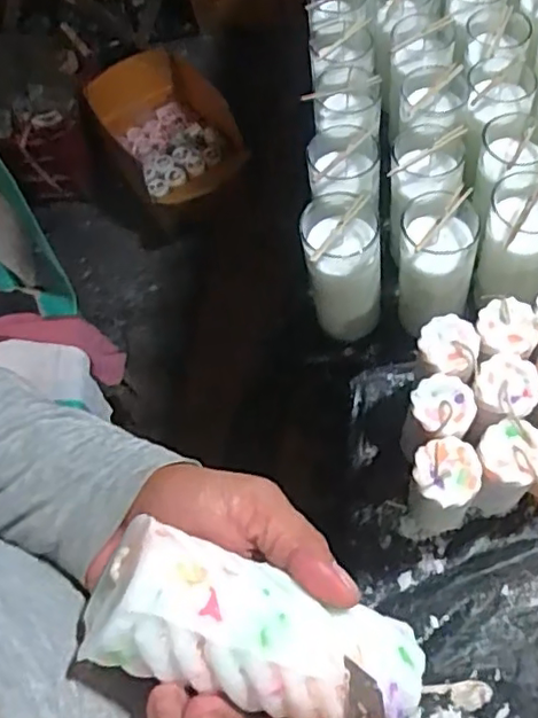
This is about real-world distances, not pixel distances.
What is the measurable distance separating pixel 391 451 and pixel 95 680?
395mm

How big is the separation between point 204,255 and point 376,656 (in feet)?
5.265

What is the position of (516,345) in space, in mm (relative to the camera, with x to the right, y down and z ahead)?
(213, -12, 541)

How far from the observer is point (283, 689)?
28.6cm

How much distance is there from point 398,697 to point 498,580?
1.081 feet

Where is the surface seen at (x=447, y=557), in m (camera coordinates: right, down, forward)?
(0.164, 0.175, 0.605)

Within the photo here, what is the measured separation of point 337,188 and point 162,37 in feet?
5.152

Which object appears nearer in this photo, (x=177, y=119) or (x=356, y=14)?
(x=356, y=14)

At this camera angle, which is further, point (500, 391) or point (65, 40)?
point (65, 40)

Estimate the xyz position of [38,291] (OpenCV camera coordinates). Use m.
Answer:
(-0.415, -0.132, 1.244)

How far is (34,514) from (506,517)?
437 millimetres

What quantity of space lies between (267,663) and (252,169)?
1.605 meters

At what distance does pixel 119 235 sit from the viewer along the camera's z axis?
5.800 feet

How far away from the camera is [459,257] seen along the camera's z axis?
55.7 cm

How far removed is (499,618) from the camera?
1.905 feet

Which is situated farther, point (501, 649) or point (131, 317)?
point (131, 317)

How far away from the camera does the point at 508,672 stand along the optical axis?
0.563 meters

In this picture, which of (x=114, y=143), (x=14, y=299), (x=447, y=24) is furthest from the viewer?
(x=114, y=143)

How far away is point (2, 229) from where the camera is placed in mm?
1540

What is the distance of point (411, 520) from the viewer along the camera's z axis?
62.2 centimetres

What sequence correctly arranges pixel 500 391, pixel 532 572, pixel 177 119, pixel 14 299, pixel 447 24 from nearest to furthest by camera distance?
pixel 500 391 < pixel 532 572 < pixel 447 24 < pixel 14 299 < pixel 177 119

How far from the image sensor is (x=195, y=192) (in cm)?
145.4

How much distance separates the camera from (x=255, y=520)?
1.027ft
